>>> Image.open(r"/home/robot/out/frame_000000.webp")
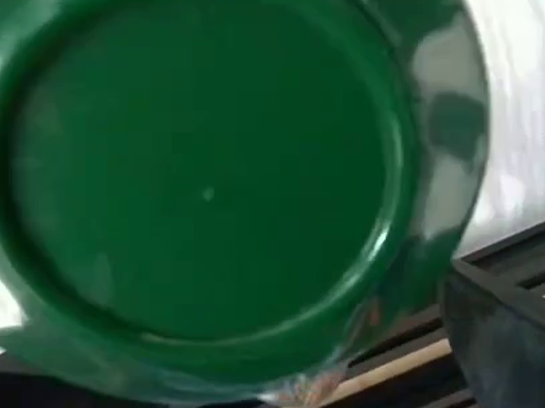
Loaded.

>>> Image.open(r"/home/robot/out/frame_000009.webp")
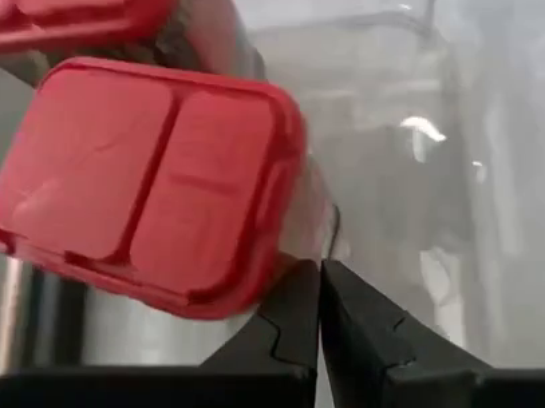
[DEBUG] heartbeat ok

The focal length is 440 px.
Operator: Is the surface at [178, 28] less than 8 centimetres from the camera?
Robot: no
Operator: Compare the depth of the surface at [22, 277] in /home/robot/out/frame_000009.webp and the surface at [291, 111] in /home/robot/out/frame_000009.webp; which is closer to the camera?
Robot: the surface at [291, 111] in /home/robot/out/frame_000009.webp
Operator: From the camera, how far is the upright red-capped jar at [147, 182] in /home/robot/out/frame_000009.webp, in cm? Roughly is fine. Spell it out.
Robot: nine centimetres
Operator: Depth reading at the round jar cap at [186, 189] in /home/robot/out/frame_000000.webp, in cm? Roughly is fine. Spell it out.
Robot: six centimetres
